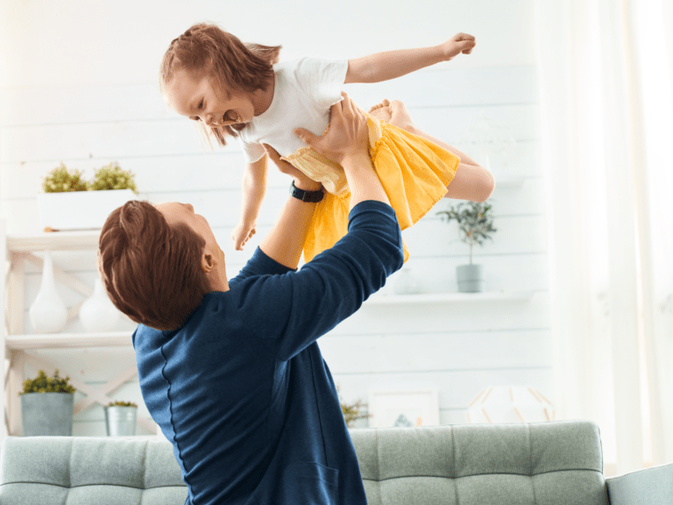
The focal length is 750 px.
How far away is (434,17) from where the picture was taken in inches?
136

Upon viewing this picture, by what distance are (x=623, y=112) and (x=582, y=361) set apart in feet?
3.27

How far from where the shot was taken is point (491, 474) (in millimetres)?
2170

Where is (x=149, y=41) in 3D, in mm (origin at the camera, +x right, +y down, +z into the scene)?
(-867, -977, 3460)

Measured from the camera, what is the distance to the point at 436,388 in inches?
125

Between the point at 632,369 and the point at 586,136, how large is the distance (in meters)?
0.96

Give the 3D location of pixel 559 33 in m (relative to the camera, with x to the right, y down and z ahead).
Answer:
(0.96, -0.94, 3.27)

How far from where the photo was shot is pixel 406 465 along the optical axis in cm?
217

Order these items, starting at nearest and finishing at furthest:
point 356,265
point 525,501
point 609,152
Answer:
point 356,265, point 525,501, point 609,152

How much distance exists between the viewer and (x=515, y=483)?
7.03 feet

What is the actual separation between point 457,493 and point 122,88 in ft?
7.58

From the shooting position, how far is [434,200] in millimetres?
1392

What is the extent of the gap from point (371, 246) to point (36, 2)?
3.02 metres

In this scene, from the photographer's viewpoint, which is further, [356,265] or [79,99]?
[79,99]

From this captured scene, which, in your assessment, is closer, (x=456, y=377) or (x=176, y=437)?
(x=176, y=437)

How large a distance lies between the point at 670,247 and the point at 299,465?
89.9 inches

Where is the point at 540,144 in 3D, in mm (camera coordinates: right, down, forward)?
(890, -474, 3331)

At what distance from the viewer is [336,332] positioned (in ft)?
10.6

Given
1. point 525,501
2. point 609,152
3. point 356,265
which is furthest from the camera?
point 609,152

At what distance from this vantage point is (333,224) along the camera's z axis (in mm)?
1483

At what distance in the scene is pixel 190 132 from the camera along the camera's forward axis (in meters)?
3.35

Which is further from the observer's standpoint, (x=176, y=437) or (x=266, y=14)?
(x=266, y=14)

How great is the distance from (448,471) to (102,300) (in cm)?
160
